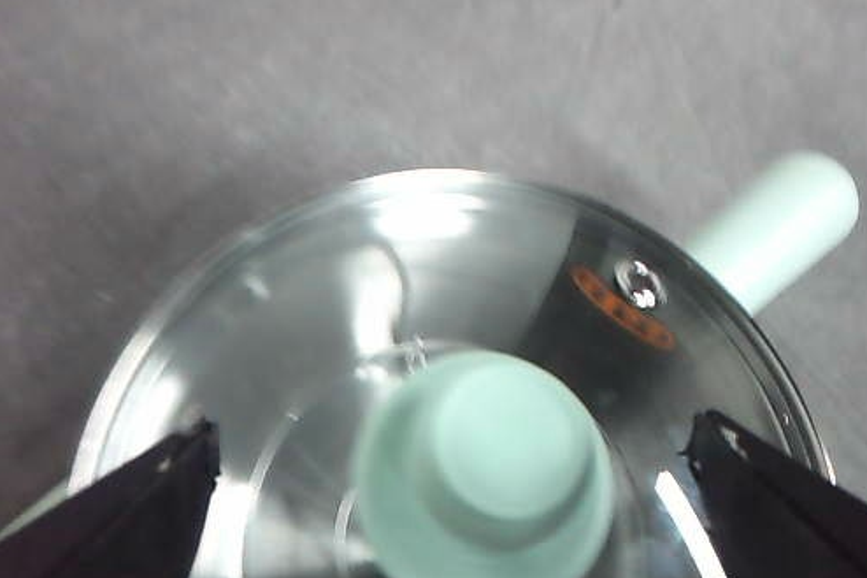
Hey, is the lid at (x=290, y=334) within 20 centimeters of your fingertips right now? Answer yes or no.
Yes
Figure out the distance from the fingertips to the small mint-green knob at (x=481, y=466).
1.0 centimeters
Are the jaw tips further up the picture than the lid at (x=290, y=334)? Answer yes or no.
No
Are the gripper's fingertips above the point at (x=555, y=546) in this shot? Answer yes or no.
Yes
